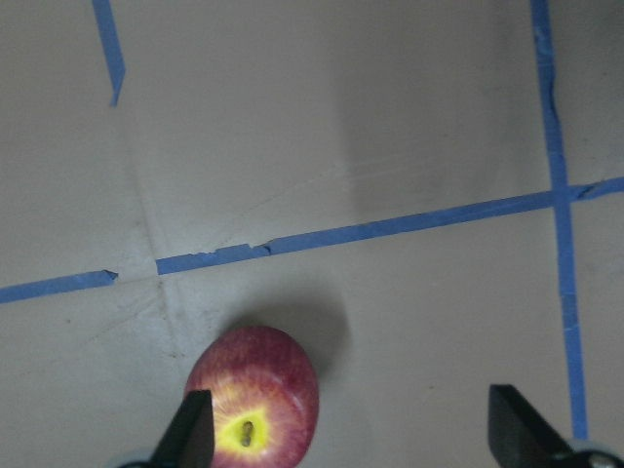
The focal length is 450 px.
Question: Pixel 463,148 closer than 0.4 meters to the lens?
A: No
B: Yes
Answer: B

Question: How far into the scene is pixel 352,87, counting from the camera?
A: 0.17 meters
B: 0.26 meters
C: 0.39 meters
D: 0.60 meters
Answer: B

Question: I want to know how far pixel 553,437 is from the camera.
A: 0.40 meters
B: 0.21 meters
C: 0.06 meters
D: 0.11 meters
Answer: D

Question: Camera distance of pixel 62,28?
A: 0.26 meters
B: 0.12 meters
C: 0.55 meters
D: 1.17 meters
Answer: A

